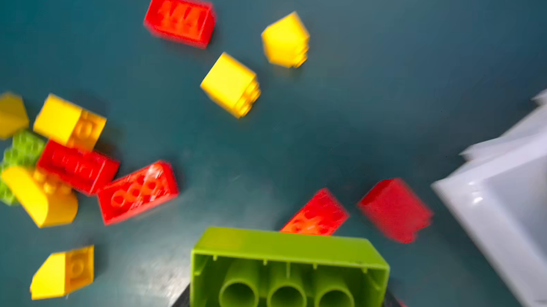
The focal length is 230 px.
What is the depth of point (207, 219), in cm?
23.3
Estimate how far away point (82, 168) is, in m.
0.225
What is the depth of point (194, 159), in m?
0.243
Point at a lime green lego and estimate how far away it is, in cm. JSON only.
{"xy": [286, 293], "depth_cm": 9.1}
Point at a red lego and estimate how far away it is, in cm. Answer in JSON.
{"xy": [147, 187], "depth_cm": 22.1}
